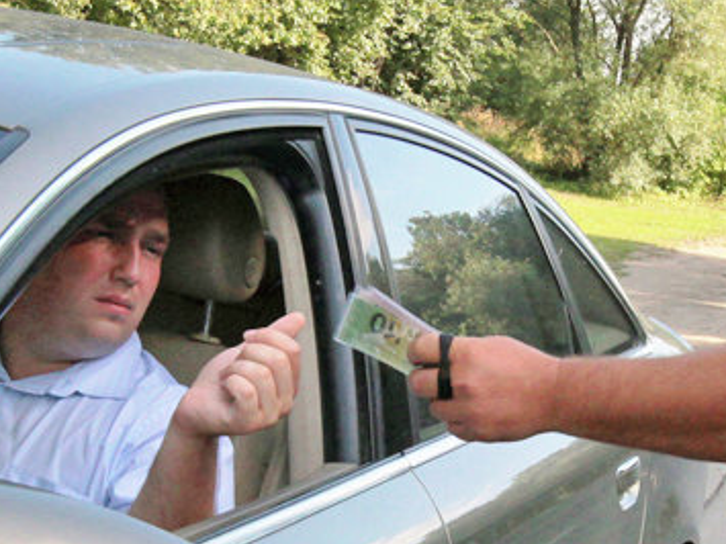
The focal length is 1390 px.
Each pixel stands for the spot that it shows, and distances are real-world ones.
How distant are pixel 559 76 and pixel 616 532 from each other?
3742 centimetres

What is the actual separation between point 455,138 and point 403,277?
0.49 metres

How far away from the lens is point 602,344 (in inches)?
129

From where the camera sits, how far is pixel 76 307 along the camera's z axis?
2.14 meters

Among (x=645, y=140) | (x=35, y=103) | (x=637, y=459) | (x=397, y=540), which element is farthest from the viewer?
(x=645, y=140)

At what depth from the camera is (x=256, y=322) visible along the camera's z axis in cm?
246

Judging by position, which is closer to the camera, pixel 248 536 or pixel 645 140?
pixel 248 536

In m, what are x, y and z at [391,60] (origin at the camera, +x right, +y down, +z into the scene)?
(0.81, -5.93, 38.83)

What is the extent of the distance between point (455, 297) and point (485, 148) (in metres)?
0.50

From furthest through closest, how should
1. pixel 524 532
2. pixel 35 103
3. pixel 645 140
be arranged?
pixel 645 140 > pixel 524 532 > pixel 35 103

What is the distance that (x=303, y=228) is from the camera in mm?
2257

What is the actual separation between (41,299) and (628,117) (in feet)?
121

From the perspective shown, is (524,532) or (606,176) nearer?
(524,532)

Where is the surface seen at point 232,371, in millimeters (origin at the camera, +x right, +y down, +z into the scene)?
(-169, 128, 1815)

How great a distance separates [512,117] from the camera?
4112 cm

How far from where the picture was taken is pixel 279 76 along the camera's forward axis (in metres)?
2.26

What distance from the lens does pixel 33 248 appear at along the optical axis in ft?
5.00

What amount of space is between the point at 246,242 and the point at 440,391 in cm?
87

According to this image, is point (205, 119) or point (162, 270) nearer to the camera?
point (205, 119)

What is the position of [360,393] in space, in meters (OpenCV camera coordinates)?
(0.00, 0.19, 2.21)

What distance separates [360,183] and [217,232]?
30 centimetres

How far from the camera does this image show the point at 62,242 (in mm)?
1651

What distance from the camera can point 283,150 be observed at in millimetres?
2169
